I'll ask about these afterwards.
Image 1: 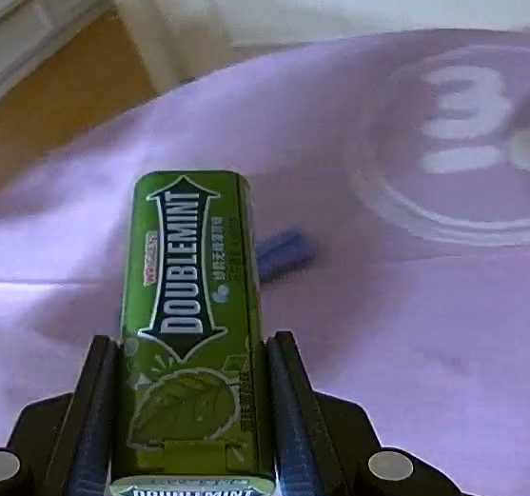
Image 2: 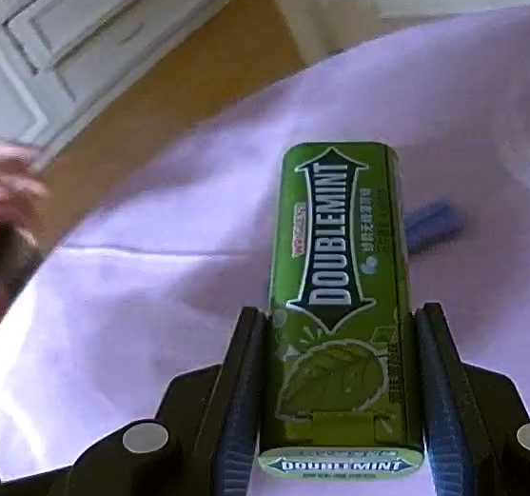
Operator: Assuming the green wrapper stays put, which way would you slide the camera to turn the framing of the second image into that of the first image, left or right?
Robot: Right.
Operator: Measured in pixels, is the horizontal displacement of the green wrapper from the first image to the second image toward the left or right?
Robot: Right.
